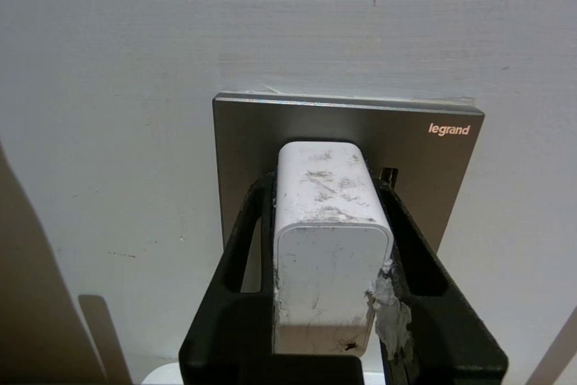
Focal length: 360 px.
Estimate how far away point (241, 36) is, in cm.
11.0
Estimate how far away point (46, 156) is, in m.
0.137
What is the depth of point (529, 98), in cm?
11.5
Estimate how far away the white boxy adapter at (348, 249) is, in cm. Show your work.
True size: about 3.0 cm
Opposite edges: (273, 247), (390, 251)
Size in pixels = sqrt((390 - 273)^2 + (251 - 247)^2) = 117 px
Depth = focal length * true size / size in pixels = 360 * 3.0 / 117 = 9.2 cm
